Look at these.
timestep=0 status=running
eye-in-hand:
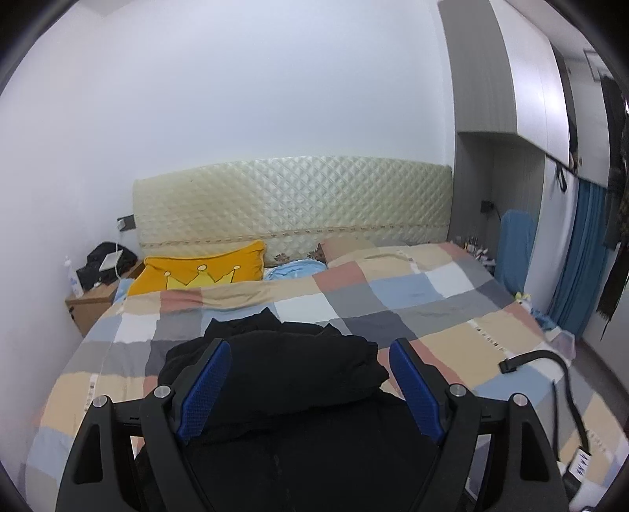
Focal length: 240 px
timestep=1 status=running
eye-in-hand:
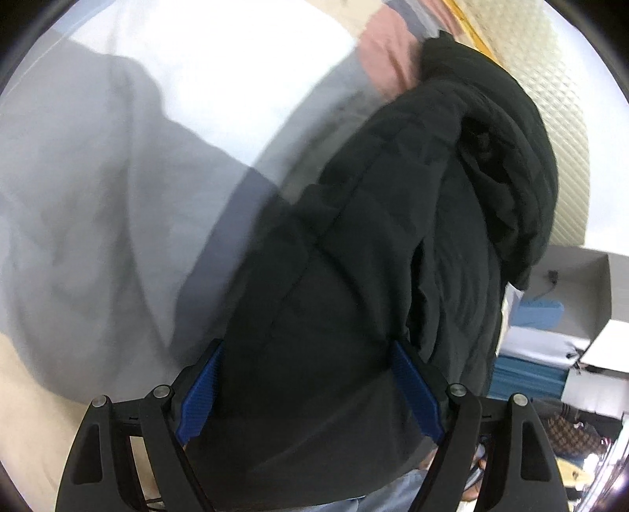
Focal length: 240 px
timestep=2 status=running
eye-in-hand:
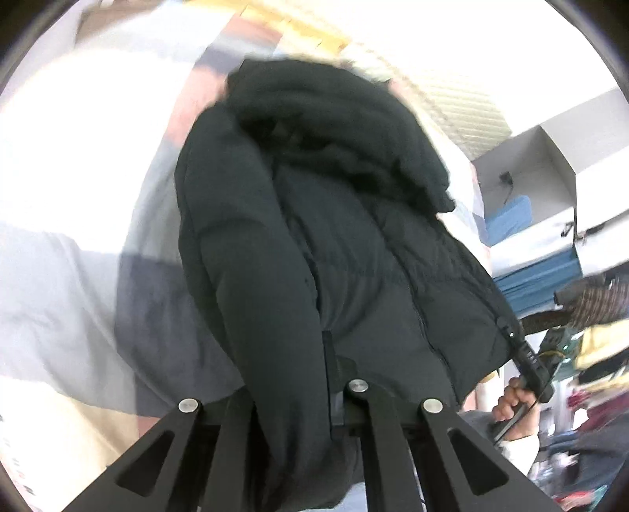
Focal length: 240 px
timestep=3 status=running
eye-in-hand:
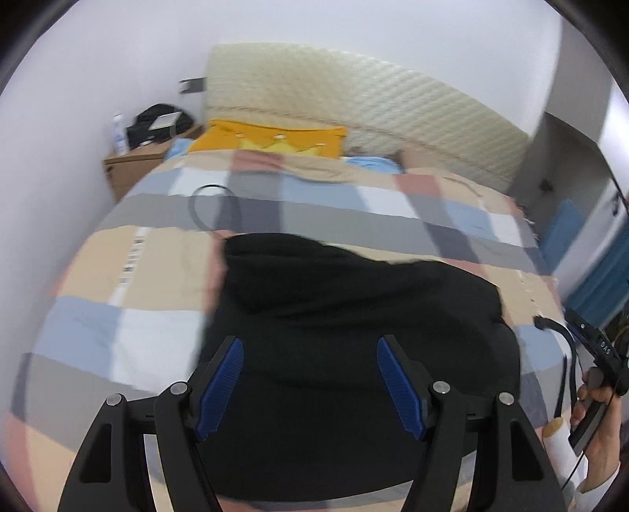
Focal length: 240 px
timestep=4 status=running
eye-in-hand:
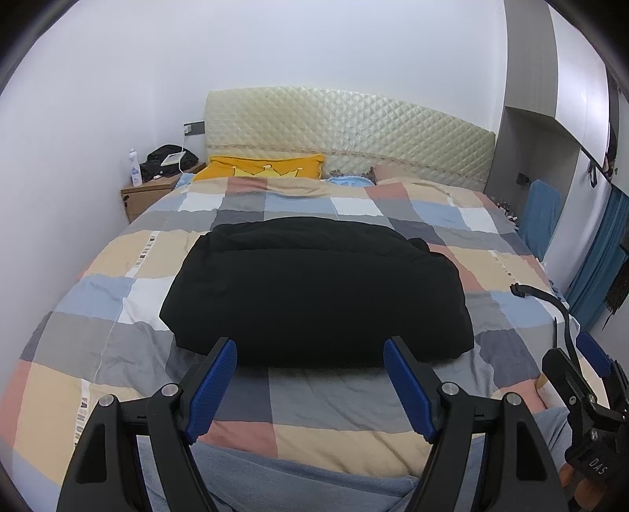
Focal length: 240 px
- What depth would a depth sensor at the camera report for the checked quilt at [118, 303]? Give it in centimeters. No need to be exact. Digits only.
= 44
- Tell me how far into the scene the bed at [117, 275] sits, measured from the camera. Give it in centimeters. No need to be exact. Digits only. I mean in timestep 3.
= 42
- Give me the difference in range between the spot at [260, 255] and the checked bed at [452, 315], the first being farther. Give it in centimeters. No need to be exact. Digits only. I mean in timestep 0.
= 34
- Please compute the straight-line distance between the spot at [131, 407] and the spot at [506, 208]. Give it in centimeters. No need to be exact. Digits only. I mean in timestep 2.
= 160
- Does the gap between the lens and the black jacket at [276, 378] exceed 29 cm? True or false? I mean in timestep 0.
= True.
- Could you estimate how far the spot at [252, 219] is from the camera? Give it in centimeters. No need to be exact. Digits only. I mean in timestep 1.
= 12
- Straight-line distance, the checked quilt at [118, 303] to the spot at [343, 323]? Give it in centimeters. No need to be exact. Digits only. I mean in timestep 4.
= 52
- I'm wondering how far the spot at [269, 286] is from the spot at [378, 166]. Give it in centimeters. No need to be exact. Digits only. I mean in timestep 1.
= 8
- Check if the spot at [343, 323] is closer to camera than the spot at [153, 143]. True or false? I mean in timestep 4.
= True.
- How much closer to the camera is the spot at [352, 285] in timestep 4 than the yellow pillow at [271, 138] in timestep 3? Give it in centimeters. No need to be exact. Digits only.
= 51
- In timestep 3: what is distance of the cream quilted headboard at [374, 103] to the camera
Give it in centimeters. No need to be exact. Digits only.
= 88
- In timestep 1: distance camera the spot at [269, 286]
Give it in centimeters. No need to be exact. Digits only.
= 10
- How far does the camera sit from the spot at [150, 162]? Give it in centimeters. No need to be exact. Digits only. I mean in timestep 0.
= 98
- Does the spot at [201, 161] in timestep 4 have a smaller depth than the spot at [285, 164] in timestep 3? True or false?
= False.
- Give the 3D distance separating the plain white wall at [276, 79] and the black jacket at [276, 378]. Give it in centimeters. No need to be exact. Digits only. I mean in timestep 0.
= 127
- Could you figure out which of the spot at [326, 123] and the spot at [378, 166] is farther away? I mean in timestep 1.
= spot at [326, 123]
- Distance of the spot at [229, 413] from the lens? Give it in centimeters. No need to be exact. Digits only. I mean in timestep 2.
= 6
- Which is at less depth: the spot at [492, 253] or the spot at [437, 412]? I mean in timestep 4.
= spot at [437, 412]
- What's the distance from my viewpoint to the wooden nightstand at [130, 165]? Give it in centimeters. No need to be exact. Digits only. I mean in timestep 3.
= 80
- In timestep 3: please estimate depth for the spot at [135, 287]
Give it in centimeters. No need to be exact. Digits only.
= 41
